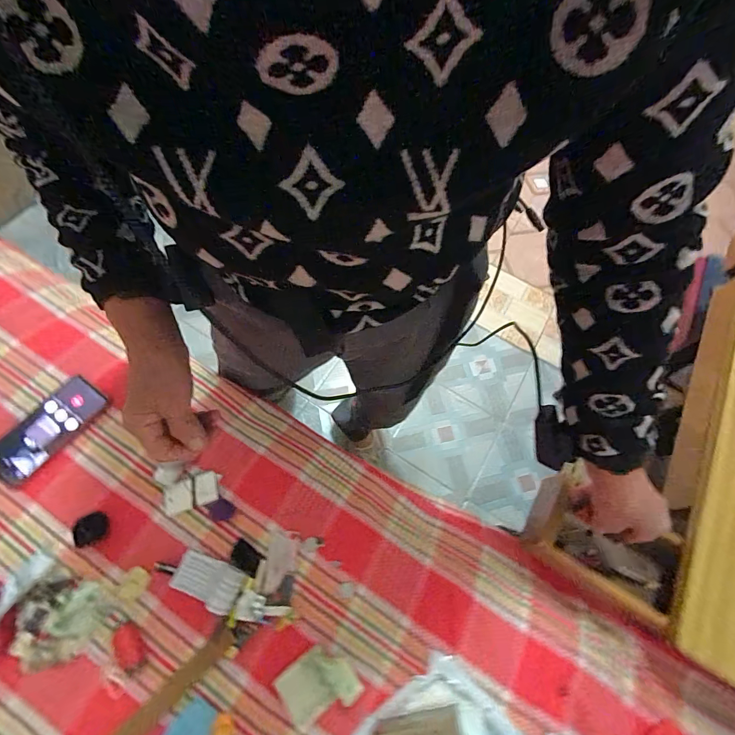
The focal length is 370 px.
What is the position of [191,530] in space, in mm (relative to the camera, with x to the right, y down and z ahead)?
(-242, 228, 525)

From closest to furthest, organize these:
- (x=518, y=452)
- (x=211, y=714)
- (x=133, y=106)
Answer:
(x=133, y=106) → (x=211, y=714) → (x=518, y=452)

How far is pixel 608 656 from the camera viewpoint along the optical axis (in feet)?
1.58

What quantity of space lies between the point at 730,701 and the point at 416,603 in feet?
1.21

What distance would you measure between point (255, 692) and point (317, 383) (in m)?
0.92

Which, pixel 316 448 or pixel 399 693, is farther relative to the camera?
pixel 316 448

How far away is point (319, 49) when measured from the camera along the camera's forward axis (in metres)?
0.15

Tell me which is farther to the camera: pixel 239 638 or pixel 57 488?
pixel 57 488

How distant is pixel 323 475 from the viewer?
0.58m

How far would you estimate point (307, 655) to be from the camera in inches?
18.38

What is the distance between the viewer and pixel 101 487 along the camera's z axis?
54.1 cm

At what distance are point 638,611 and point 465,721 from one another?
274 mm

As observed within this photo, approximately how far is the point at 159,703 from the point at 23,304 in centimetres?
66.8

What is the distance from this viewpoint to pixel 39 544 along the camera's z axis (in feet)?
1.68

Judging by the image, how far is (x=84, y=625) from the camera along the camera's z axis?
18.48 inches

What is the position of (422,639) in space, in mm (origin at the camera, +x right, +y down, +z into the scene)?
(73, 352, 481)

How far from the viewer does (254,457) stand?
1.907ft

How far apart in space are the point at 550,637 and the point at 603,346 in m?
0.42

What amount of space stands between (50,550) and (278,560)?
0.30 metres

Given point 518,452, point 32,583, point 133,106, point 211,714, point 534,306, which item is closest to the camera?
point 133,106

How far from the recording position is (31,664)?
453mm

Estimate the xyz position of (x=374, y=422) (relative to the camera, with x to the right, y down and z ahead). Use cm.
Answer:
(1.9, 13.7, 90.9)

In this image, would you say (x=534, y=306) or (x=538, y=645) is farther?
(x=534, y=306)
